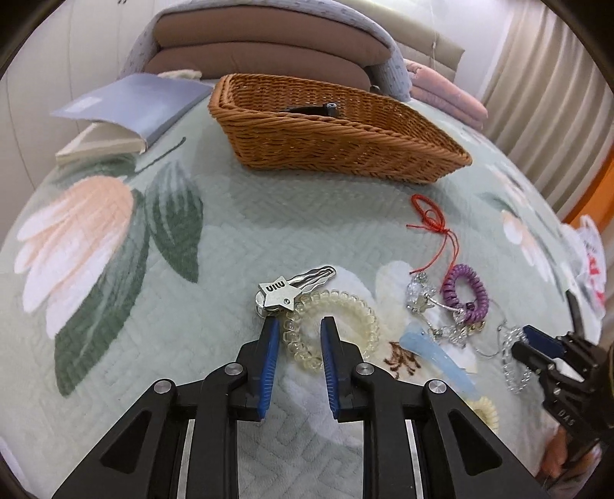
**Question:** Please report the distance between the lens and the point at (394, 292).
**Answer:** About 6.0 in

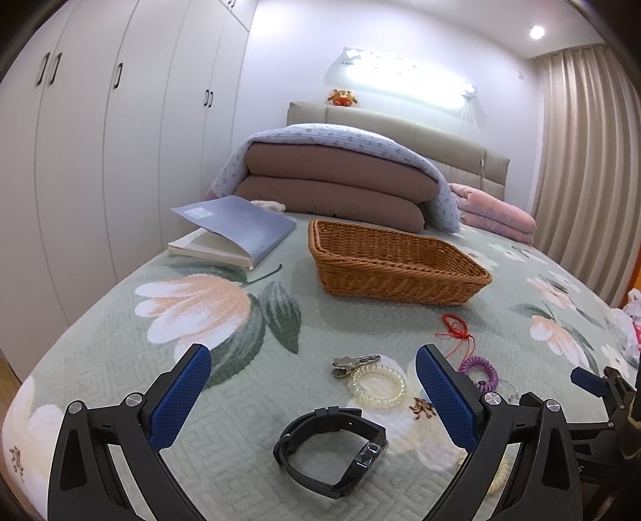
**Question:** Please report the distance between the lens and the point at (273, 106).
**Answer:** About 65.9 in

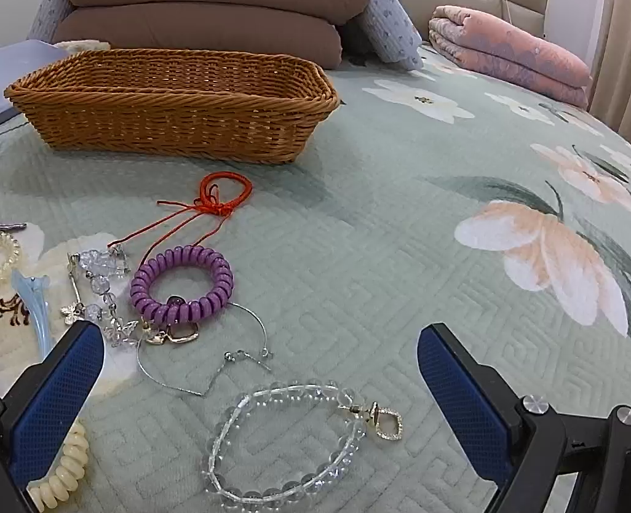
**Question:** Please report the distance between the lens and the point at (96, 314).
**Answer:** About 6.4 in

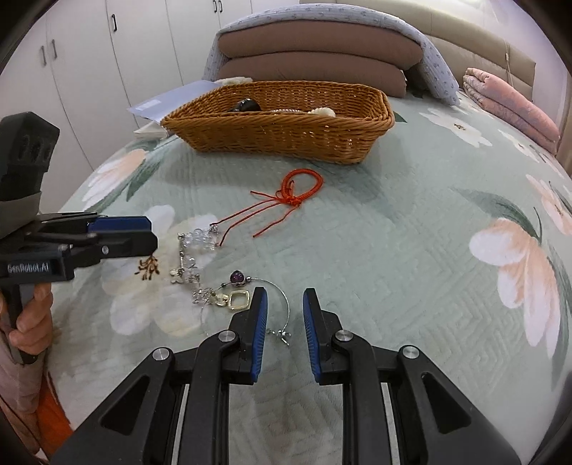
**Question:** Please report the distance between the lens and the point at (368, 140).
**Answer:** About 7.3 in

